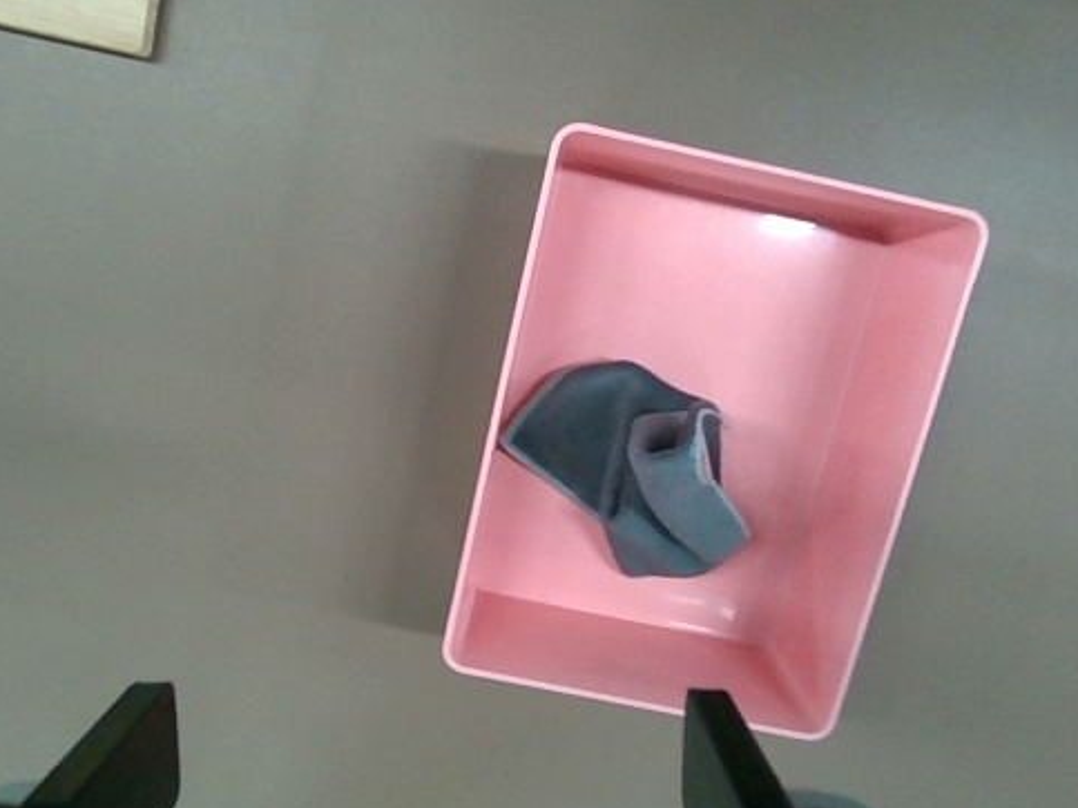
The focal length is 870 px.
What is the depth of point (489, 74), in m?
0.543
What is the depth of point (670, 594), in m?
0.609
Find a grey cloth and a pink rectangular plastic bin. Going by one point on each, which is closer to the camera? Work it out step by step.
Grey cloth: at (652, 492), depth ~ 51.2 cm
Pink rectangular plastic bin: at (800, 300), depth ~ 56.8 cm
Compare the depths: 51.2 < 56.8
Answer: grey cloth
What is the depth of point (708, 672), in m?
0.567
